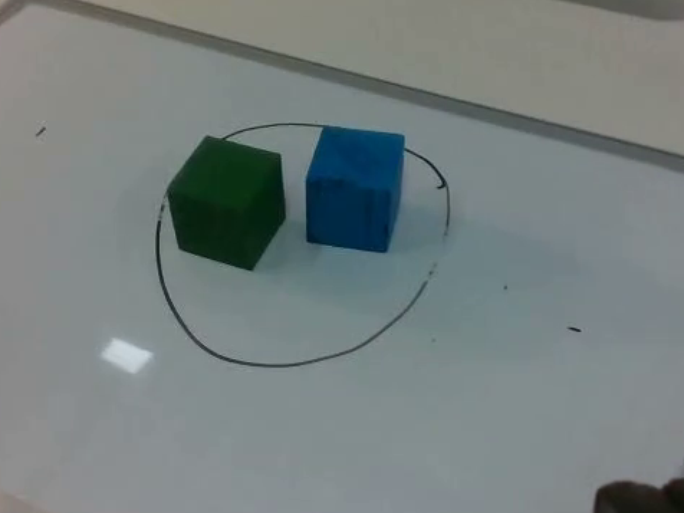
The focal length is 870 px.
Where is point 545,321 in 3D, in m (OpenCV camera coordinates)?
(0.111, 0.036, 0.480)

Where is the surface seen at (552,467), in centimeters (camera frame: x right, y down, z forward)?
(10.0, 10.1, 41.7)

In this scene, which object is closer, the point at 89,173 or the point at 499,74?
the point at 89,173

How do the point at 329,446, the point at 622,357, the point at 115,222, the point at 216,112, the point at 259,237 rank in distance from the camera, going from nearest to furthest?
the point at 329,446
the point at 622,357
the point at 259,237
the point at 115,222
the point at 216,112

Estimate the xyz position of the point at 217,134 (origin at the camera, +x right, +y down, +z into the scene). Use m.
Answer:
(-0.084, -0.083, 0.597)

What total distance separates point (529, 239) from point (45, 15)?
43.1 centimetres

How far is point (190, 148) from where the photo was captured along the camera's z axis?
58.8 cm

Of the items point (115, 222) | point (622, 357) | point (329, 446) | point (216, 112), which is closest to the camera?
point (329, 446)

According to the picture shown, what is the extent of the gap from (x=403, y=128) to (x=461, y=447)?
0.825ft

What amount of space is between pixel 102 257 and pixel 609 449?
30.1 centimetres

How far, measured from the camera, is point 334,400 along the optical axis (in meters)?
0.44

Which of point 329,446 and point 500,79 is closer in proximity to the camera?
point 329,446

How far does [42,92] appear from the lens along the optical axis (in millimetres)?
634

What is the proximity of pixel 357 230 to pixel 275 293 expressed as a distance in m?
0.06

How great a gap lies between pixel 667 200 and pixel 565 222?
0.220ft

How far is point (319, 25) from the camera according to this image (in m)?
0.70

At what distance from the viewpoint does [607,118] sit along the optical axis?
0.61 metres

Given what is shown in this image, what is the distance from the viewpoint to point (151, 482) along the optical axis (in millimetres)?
412

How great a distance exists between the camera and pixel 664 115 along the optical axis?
0.61 metres

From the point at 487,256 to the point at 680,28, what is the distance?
30.0cm

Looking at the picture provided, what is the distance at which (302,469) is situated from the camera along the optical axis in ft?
1.36

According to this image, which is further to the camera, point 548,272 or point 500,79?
point 500,79

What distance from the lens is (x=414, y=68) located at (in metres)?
0.66
